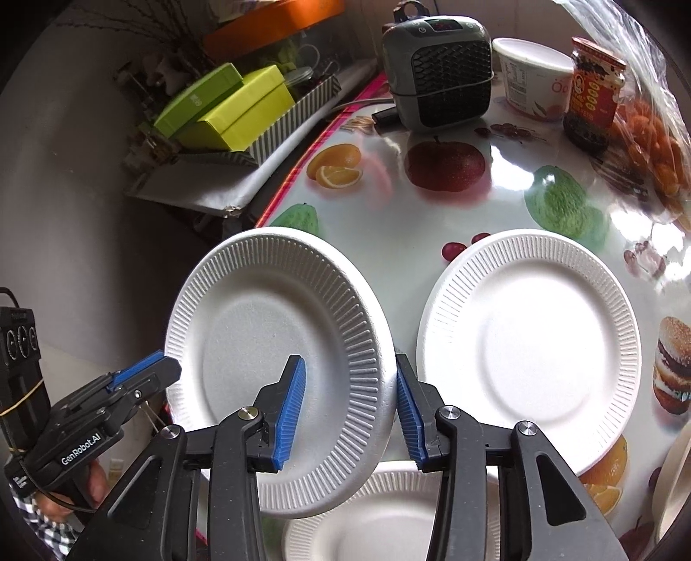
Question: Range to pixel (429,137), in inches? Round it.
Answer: I'd estimate 10 inches.

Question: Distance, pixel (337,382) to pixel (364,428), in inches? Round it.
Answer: Looks like 1 inch.

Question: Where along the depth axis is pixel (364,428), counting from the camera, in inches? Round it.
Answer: Its depth is about 4 inches.

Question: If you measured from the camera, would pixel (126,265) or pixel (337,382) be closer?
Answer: The closer one is pixel (337,382).

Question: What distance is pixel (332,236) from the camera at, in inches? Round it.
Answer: The depth is 9 inches.

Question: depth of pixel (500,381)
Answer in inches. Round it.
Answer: The camera is 5 inches from pixel (500,381).

